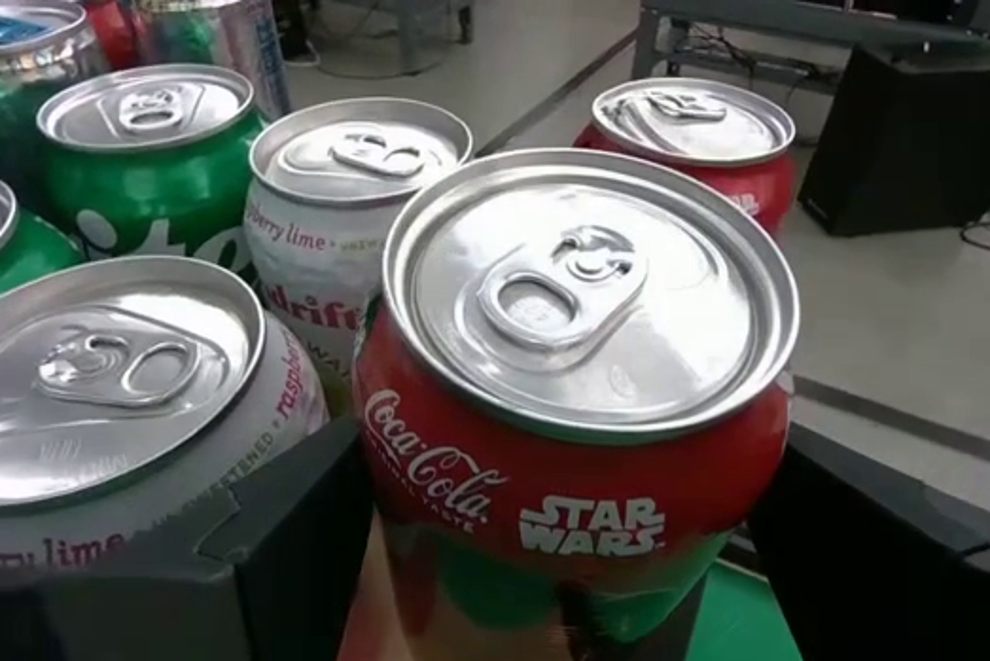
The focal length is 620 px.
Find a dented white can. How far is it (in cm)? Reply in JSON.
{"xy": [122, 385], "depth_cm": 9.4}
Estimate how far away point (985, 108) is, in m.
1.83
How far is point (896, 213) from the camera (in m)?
2.05
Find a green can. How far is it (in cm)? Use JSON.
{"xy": [150, 129], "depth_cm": 15.5}
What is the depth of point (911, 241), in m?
2.09
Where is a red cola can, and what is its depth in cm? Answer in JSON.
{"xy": [580, 330], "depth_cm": 7.4}
